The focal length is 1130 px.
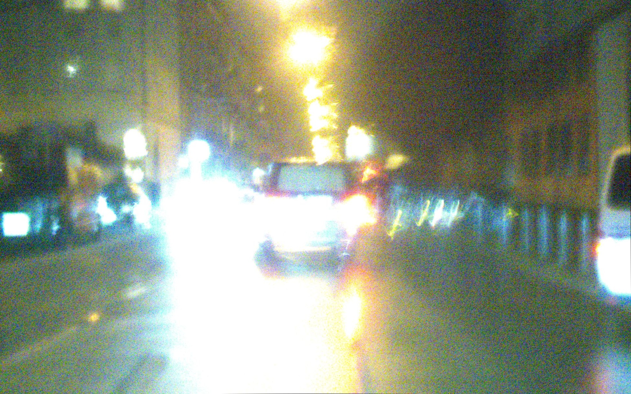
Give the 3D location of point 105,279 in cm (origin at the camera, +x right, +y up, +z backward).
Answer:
(-312, -129, -1689)

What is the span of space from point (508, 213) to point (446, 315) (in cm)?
1647

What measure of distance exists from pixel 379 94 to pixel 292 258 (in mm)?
15347

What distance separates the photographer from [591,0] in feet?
152

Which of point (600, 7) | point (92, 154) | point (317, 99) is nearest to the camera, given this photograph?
point (317, 99)

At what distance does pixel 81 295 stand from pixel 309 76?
21782 mm

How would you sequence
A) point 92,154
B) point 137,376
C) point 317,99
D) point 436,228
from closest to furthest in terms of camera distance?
point 137,376 < point 436,228 < point 317,99 < point 92,154

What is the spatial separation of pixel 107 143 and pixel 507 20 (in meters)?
17.8

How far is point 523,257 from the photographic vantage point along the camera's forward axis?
21.4 meters

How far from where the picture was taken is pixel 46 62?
168 ft

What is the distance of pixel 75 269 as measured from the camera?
2004 centimetres

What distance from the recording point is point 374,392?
8.17 meters

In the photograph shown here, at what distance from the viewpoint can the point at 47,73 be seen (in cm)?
5116

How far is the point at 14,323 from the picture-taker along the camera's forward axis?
39.3 feet

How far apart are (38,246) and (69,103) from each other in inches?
1069

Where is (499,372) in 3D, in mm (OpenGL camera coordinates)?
(1501, -1437, -9095)

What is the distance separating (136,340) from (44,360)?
122 centimetres

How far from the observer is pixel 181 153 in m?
70.9

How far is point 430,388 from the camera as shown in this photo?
27.5 feet

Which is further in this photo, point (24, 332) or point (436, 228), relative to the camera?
point (436, 228)

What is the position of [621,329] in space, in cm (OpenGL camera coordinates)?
(300, -132, -1096)

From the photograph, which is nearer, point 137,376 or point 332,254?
point 137,376

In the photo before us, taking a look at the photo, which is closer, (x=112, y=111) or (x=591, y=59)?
(x=591, y=59)
